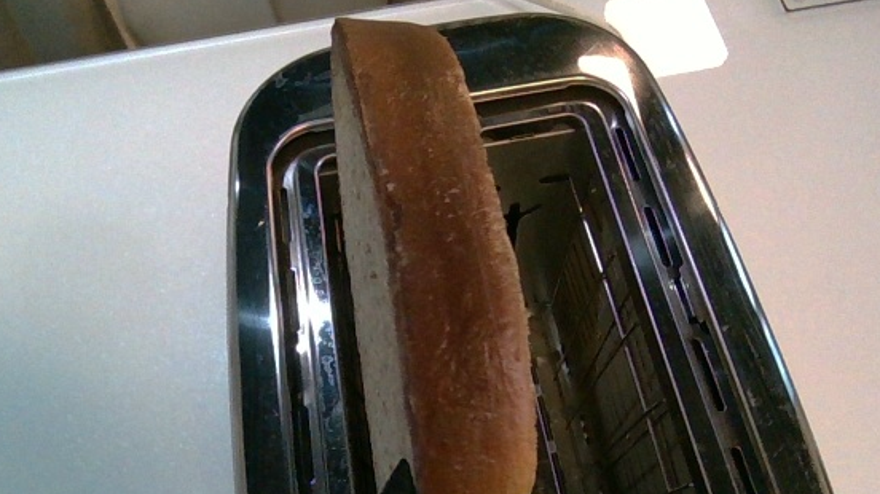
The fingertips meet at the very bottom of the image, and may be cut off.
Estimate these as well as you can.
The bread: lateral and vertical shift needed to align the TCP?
Left 0.004 m / up 0.031 m
